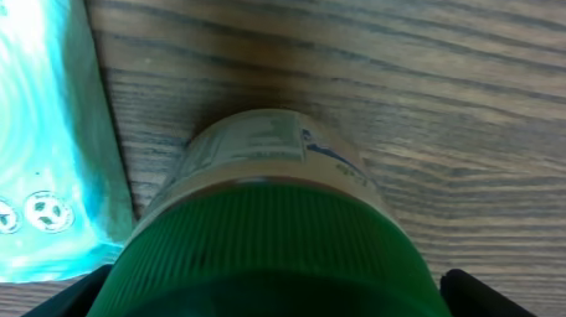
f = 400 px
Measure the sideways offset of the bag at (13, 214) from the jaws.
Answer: Best guess: 80 mm to the left.
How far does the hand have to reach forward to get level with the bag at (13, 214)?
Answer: The bag at (13, 214) is 25 mm ahead.
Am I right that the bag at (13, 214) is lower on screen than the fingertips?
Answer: No.
